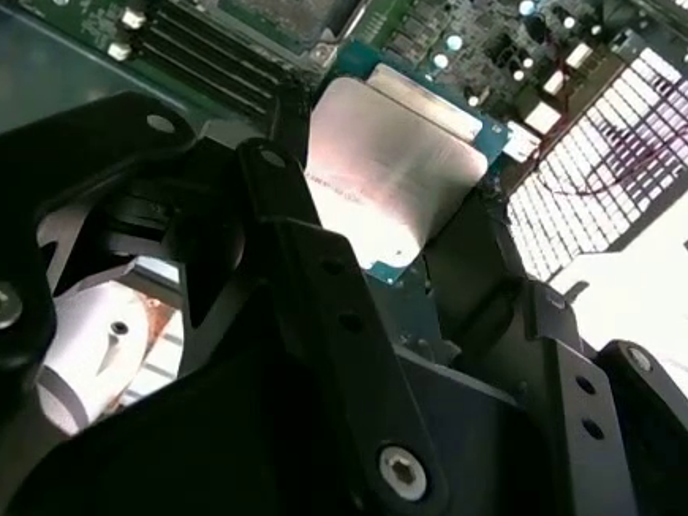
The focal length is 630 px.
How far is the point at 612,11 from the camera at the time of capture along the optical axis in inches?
12.85

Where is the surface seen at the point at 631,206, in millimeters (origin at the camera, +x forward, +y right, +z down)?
(250, 115, -21)

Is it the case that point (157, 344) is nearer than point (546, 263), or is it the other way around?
point (546, 263)

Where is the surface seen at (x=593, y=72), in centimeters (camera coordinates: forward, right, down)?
(32.9, 13.3, -9.9)

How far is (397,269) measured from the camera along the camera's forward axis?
161 mm

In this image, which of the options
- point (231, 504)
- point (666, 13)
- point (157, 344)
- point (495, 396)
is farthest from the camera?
point (157, 344)

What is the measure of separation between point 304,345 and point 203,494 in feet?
0.066

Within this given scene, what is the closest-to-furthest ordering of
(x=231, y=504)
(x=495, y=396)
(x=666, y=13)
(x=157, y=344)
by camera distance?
(x=231, y=504), (x=495, y=396), (x=666, y=13), (x=157, y=344)

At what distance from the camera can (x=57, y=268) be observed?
0.090 m

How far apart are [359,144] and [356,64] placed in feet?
0.059

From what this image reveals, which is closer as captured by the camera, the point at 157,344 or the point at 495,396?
the point at 495,396

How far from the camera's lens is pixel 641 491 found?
0.319 ft

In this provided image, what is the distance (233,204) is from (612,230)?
0.643 feet

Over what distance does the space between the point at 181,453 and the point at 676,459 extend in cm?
7.5

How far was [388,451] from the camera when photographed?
2.58 inches

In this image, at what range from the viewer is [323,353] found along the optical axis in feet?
0.237

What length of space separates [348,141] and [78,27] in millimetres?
262

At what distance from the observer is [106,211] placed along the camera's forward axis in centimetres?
9.6

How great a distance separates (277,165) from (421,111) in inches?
1.73

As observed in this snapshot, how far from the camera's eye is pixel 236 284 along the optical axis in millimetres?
94

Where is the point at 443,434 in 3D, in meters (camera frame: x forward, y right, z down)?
(0.080, 0.012, 0.022)

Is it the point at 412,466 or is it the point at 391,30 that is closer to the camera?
the point at 412,466

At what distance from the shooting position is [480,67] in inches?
13.60
